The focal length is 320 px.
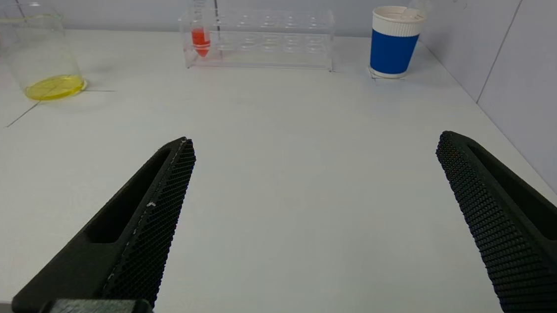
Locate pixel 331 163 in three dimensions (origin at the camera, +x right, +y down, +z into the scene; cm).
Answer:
(5.5, 0.8, 33.6)

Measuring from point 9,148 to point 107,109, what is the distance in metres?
0.110

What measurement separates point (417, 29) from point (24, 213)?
19.85 inches

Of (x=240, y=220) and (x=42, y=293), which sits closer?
(x=42, y=293)

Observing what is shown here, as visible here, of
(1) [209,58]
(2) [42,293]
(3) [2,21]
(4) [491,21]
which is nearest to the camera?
(2) [42,293]

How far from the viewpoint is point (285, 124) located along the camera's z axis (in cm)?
39.6

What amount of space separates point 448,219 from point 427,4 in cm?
47.3

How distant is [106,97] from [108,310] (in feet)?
1.476

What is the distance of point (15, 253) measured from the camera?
0.253 m

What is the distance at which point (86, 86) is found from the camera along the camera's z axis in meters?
0.475

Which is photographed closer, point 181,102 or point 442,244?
point 442,244

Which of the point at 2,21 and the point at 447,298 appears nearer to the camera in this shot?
the point at 447,298

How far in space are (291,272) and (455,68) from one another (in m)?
0.444

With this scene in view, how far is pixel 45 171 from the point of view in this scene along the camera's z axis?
328 mm

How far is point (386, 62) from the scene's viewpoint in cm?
48.4

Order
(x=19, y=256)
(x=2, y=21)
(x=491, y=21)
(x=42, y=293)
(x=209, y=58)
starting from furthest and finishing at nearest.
(x=209, y=58)
(x=491, y=21)
(x=2, y=21)
(x=19, y=256)
(x=42, y=293)

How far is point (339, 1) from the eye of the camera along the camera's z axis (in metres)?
0.632

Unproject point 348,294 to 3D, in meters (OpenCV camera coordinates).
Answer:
(0.049, 0.097, 0.223)

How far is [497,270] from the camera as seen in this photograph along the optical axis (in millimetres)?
85

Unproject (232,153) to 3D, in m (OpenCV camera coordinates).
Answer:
(-0.049, -0.003, 0.350)

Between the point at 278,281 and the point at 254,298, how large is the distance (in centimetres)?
2.0

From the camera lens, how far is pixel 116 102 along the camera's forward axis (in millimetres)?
438

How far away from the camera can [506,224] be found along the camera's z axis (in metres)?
0.081
